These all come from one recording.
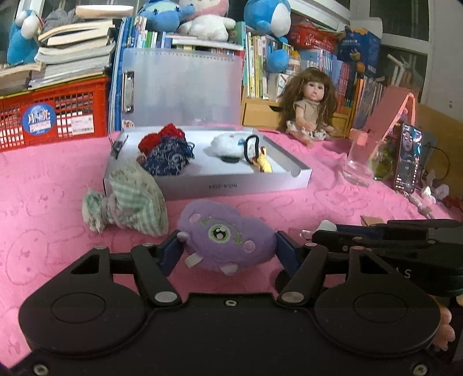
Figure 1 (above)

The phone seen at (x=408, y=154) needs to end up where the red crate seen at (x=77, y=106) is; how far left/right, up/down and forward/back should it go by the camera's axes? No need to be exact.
left by 78 cm, up by 11 cm, forward by 1 cm
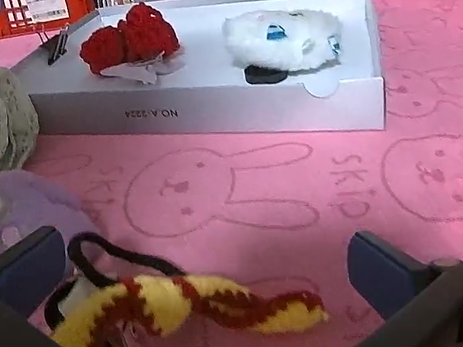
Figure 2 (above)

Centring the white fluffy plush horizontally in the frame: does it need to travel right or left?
left
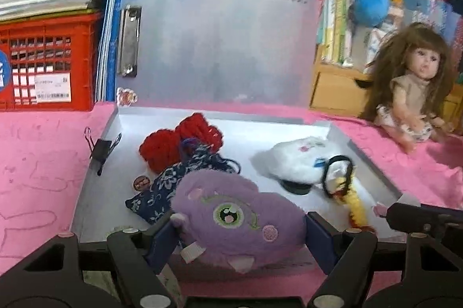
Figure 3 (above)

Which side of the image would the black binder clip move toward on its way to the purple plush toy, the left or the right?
right
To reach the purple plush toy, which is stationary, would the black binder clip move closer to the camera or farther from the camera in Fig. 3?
closer
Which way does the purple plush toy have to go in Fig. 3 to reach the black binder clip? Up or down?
up
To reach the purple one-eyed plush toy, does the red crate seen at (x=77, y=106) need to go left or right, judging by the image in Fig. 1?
right
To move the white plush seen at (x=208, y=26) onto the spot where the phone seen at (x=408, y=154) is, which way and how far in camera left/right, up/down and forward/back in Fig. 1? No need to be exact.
right by 49 cm, down by 38 cm, back by 12 cm
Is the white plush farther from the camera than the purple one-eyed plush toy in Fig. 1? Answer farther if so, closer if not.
farther
